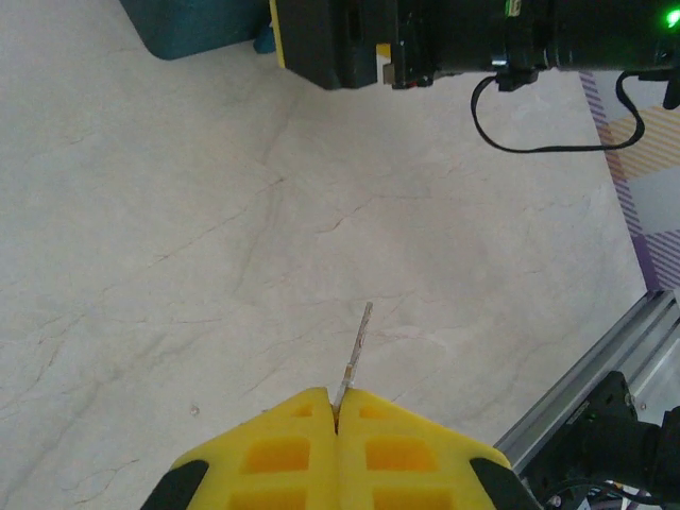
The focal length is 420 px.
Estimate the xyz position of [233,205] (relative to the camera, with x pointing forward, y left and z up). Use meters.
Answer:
(0.277, 0.067, 0.034)

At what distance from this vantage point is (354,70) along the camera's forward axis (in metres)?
0.20

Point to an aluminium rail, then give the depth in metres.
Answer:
[595, 372], 0.477 metres

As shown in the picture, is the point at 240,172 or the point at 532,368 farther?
the point at 532,368

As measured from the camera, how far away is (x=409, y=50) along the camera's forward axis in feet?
0.63

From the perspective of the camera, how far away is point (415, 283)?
1.152 ft

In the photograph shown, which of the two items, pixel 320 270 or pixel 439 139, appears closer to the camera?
pixel 320 270

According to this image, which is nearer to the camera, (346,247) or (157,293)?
(157,293)

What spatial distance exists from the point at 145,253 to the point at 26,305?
6.3cm

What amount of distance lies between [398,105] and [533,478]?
37.1cm

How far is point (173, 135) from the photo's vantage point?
0.862 feet

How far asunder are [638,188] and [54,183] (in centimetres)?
70.8

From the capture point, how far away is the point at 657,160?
22.60 inches

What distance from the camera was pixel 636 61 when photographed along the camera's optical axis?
0.512 feet

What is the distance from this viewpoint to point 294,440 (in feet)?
0.23

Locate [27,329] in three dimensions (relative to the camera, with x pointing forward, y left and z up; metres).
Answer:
(0.211, 0.157, -0.038)

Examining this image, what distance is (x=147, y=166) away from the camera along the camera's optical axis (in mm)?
252

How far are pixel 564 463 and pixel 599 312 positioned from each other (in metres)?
0.18

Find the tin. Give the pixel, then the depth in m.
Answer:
(191, 27), 0.238 m

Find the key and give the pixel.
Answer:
[358,344]
